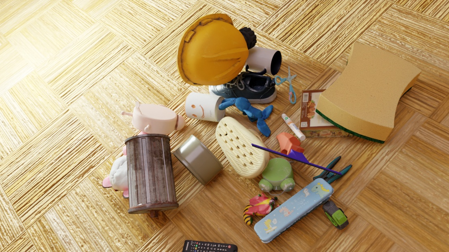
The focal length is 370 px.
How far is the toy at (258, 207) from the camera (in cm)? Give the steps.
Edges: (243, 219), (277, 197)
Real size across the view ≈ 10.3 cm
Size in the image = sqrt((277 - 243)^2 + (219 - 197)^2) = 40 px
Distance = focal length * real size / size in the image = 370 * 10.3 / 40 = 95.3 cm
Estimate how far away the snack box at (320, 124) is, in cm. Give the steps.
Edges: (303, 134), (351, 134)
Real size across the view ≈ 13.4 cm
Size in the image = 351 - 303 = 48 px
Distance = focal length * real size / size in the image = 370 * 13.4 / 48 = 103.3 cm
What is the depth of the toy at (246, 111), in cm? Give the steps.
Edges: (220, 104), (270, 133)
Real size across the view ≈ 17.2 cm
Size in the image = sqrt((270 - 220)^2 + (133 - 104)^2) = 58 px
Distance = focal length * real size / size in the image = 370 * 17.2 / 58 = 109.7 cm
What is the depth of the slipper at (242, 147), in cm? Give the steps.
Edges: (219, 120), (262, 172)
Real size across the view ≈ 18.6 cm
Size in the image = sqrt((262 - 219)^2 + (172 - 120)^2) = 67 px
Distance = focal length * real size / size in the image = 370 * 18.6 / 67 = 102.7 cm
